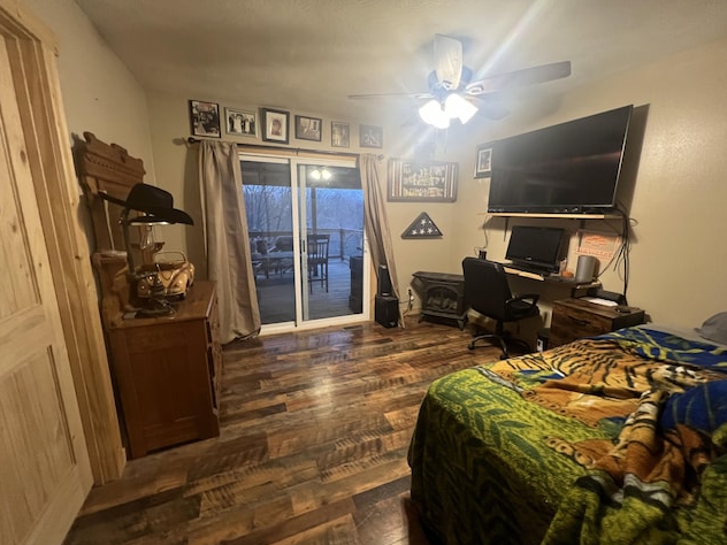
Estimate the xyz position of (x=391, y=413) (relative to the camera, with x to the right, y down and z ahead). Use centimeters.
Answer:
(20, 100, 212)

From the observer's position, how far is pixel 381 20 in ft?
5.57

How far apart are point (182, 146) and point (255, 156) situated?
2.20 feet

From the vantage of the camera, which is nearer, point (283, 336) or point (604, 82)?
point (604, 82)

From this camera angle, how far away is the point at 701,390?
86cm

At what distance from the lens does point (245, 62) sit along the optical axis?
87.1 inches

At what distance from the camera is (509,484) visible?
0.90 m

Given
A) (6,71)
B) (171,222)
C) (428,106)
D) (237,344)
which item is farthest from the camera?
(237,344)

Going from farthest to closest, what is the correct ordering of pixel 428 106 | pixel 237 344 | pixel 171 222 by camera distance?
1. pixel 237 344
2. pixel 428 106
3. pixel 171 222

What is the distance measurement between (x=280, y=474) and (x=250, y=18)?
2566 millimetres

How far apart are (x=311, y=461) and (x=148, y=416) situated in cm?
96

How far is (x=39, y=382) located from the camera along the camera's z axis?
121cm

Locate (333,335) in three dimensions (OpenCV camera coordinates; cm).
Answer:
(-36, 73, 348)

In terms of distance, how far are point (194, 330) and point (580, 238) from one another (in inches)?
124

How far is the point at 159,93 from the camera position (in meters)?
2.75

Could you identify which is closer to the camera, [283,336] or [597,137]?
[597,137]

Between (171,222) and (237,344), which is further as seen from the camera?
(237,344)

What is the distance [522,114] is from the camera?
10.0ft

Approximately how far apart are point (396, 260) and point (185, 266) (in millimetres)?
2542

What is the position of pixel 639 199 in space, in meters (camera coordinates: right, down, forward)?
(2.11, -0.56, 2.27)

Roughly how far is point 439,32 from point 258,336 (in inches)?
125

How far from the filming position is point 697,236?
1983 millimetres

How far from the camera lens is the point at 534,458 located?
0.88m
